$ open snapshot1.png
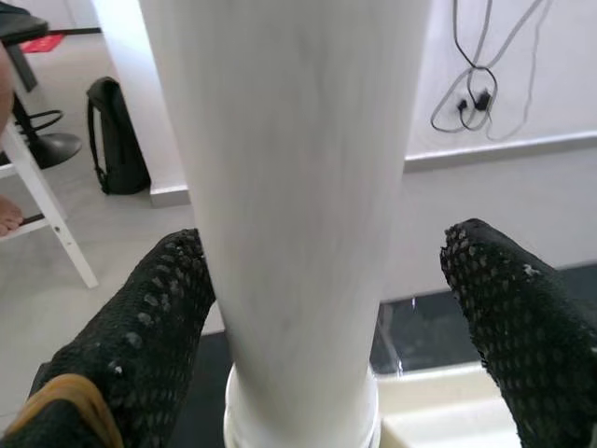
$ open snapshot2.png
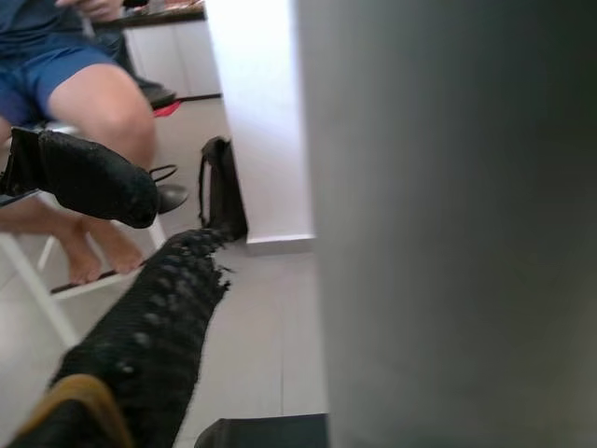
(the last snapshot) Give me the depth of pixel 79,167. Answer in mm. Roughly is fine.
148 millimetres

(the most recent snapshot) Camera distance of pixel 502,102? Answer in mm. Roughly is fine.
104 millimetres

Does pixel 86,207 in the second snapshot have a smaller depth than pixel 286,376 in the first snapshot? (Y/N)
N

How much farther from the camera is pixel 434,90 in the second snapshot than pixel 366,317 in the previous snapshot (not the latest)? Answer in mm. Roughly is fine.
26 millimetres

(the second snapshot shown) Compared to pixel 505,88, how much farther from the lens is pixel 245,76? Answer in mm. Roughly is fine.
876 millimetres

